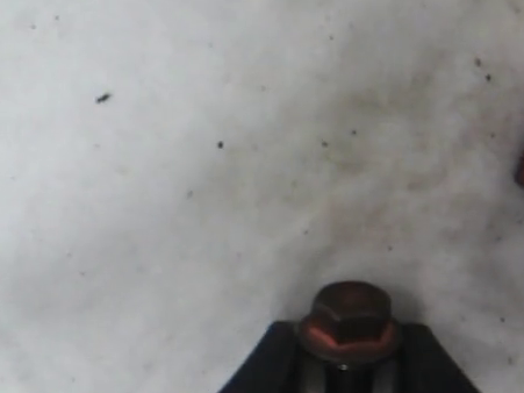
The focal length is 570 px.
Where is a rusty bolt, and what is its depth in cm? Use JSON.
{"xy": [351, 328], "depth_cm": 10.6}
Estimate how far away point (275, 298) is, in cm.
12.1
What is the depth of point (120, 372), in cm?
12.6
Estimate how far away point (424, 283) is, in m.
0.119
